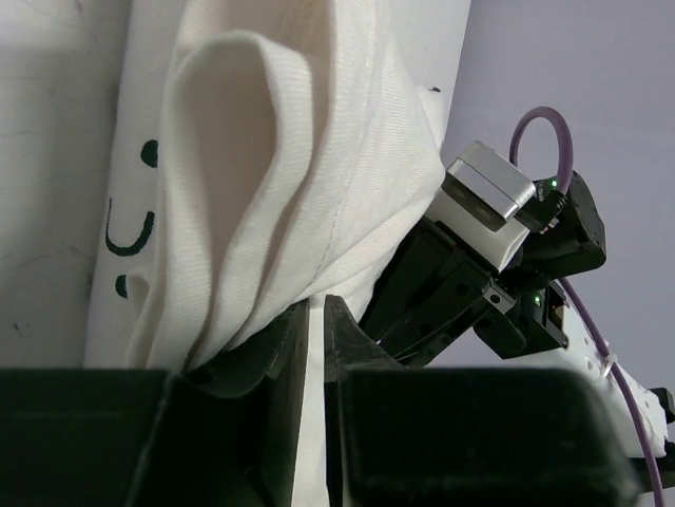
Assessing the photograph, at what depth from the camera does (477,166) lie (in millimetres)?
219

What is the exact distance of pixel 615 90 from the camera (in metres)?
0.657

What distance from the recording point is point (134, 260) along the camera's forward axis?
0.301 feet

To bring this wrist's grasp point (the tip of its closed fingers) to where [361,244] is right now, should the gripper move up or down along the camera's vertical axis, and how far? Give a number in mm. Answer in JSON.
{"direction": "up", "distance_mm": 21}

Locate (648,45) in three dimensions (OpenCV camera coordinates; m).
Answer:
(0.485, -0.322, 0.625)

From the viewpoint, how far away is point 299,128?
0.088 meters

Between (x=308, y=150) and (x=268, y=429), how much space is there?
5.9cm

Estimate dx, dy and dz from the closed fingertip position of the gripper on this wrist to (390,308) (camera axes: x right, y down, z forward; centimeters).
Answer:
(4.4, 1.6, 11.2)

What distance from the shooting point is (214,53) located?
0.265 feet

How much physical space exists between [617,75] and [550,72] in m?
0.098

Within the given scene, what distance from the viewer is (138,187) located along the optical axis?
8.8 centimetres

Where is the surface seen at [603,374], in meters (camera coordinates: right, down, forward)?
(0.251, 0.107, 0.374)

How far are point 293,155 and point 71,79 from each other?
0.148 ft

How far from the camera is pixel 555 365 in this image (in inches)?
14.06

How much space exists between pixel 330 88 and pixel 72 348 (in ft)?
0.271

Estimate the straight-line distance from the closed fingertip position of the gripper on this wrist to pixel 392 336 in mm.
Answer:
125

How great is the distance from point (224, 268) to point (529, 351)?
0.339 m

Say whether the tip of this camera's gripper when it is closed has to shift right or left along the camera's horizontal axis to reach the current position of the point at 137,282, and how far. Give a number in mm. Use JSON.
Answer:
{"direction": "left", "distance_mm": 38}

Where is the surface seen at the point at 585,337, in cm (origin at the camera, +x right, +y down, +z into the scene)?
(23.6, 7.4, 37.8)

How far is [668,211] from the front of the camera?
68.5 centimetres

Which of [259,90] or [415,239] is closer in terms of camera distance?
[259,90]

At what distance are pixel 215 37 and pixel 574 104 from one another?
0.772m

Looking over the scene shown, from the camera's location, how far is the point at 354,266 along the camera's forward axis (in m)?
0.151

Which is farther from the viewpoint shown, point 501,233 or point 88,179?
point 501,233

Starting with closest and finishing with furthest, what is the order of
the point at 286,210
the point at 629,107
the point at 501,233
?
1. the point at 286,210
2. the point at 501,233
3. the point at 629,107

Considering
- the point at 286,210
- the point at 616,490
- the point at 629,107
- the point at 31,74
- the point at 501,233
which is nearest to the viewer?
the point at 616,490

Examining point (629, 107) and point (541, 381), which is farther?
point (629, 107)
